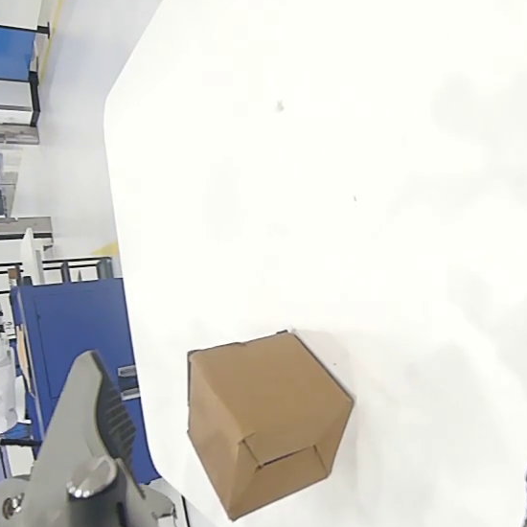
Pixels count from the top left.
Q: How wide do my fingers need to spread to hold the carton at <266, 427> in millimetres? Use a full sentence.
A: The carton at <266, 427> is roughly 108 millimetres across.
